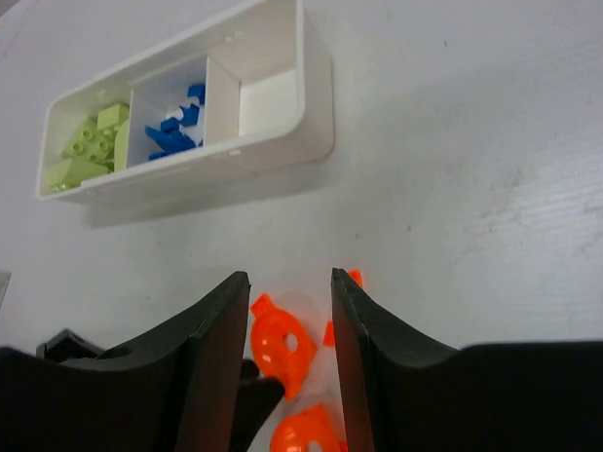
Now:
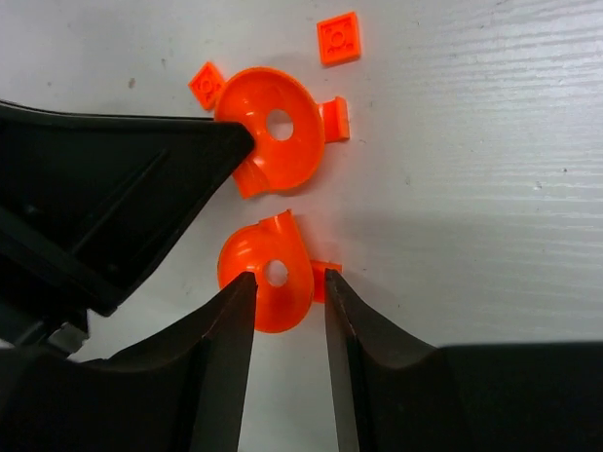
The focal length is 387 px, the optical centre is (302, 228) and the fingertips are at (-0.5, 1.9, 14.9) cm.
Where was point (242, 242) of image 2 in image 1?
[288, 428]
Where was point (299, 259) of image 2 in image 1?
[330, 440]
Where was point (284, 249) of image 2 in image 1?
[319, 432]
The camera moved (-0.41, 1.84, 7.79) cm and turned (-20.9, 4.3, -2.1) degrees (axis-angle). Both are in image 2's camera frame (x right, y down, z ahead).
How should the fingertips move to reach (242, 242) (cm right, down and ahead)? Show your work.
In image 1: (288, 428)
Lens distortion: too large to triangulate
Estimated depth ≈ 16.8 cm
Right of the camera = (x - centre x) × depth / focal length = (242 - 302) × 16.8 / 387 = -2.6 cm
Down from the camera = (y - centre y) × depth / focal length = (242 - 228) × 16.8 / 387 = 0.6 cm
Offset = (right, down, depth) - fingertips = (-2.6, 0.6, 16.8) - (-0.5, 1.9, 14.9) = (-2.1, -1.3, 1.9) cm
Would closing now pinch that exact spot? no
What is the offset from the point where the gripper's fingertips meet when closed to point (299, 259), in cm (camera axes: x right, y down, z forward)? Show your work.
In image 1: (330, 440)
Lens distortion: small, but there's too little parallax to triangulate reliably
Estimated depth ≈ 16.0 cm
Right of the camera = (x - centre x) × depth / focal length = (299 - 302) × 16.0 / 387 = -0.1 cm
Down from the camera = (y - centre y) × depth / focal length = (259 - 228) × 16.0 / 387 = 1.3 cm
Offset = (right, down, depth) - fingertips = (-0.1, 1.3, 16.0) - (-0.5, 1.9, 14.9) = (0.4, -0.6, 1.1) cm
Would closing now pinch that exact spot? maybe
